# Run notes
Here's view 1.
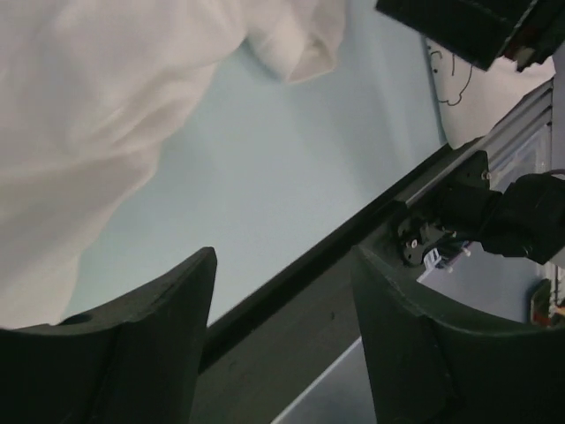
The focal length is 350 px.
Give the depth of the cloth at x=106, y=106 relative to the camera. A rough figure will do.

23 centimetres from the camera.

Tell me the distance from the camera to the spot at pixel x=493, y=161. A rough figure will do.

51 centimetres, roughly.

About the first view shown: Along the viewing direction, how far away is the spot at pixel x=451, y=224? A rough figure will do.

Roughly 44 centimetres from the viewpoint.

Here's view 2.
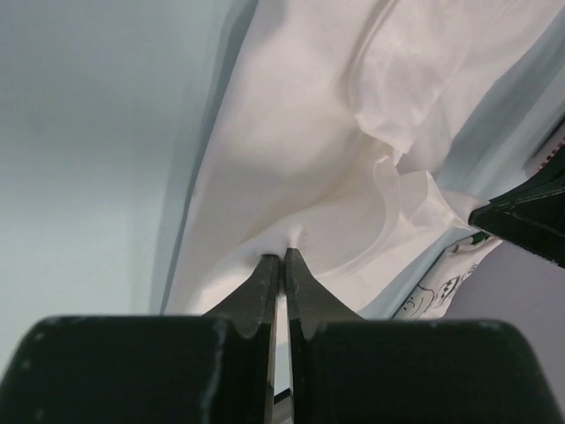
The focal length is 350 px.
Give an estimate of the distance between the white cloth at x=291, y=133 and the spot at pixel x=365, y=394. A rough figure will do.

Roughly 14 centimetres in a straight line.

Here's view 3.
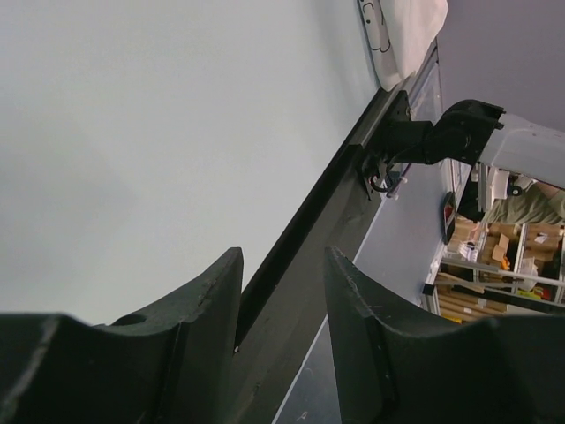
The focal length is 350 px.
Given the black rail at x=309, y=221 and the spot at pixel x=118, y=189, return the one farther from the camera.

The more distant is the black rail at x=309, y=221.

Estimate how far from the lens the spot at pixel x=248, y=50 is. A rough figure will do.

Roughly 29 centimetres from the viewpoint.

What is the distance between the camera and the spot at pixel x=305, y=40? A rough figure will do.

Roughly 35 centimetres from the viewpoint.

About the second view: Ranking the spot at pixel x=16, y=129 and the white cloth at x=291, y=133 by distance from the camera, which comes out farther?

The white cloth at x=291, y=133 is the farther one.

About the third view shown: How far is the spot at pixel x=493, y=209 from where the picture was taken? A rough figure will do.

The spot at pixel x=493, y=209 sits about 155 centimetres away.

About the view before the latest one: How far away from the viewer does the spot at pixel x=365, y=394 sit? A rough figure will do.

The depth is 3 centimetres.

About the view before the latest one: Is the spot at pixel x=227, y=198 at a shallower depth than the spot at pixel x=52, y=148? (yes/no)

no

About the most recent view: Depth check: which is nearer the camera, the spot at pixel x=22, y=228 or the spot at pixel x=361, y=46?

Pretty sure it's the spot at pixel x=22, y=228.

